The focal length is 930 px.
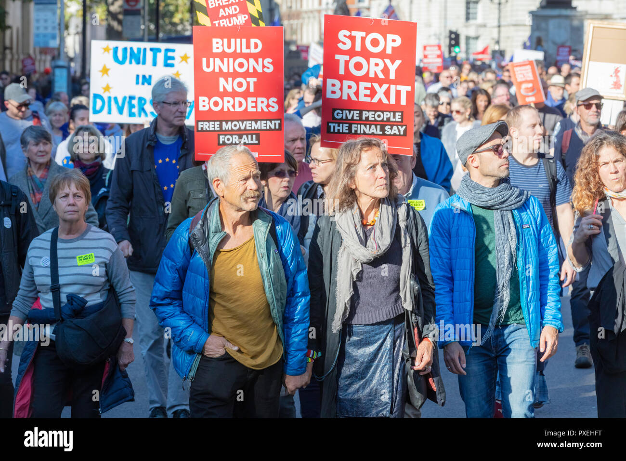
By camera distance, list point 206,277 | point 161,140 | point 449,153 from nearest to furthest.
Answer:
1. point 206,277
2. point 161,140
3. point 449,153

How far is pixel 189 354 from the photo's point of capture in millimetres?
4754

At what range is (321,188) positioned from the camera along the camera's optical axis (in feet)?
19.6

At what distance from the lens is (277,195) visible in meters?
6.09

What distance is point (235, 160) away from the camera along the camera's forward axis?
15.4 feet

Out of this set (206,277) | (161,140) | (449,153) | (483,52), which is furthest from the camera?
(483,52)

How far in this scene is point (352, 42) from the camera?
19.9 feet

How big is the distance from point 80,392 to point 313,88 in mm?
6928

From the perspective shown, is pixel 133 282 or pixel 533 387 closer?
pixel 533 387

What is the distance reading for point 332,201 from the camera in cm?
488

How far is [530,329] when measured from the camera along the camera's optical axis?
16.2 ft

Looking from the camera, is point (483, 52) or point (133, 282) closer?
point (133, 282)

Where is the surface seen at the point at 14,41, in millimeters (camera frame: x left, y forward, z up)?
(14855, 46094, 9388)

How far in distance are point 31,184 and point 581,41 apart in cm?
4786

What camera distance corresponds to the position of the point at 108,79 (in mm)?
8406

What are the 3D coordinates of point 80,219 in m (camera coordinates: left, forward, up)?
(1.36, 5.39, 0.06)

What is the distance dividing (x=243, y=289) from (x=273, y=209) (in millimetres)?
1465

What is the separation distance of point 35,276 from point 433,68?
25.0 meters

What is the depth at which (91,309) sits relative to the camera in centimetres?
528

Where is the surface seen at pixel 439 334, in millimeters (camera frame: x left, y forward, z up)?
(-665, 4848, -546)

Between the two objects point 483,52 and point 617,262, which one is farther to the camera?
point 483,52

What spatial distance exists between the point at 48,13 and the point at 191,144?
21417mm

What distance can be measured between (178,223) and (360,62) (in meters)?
1.60
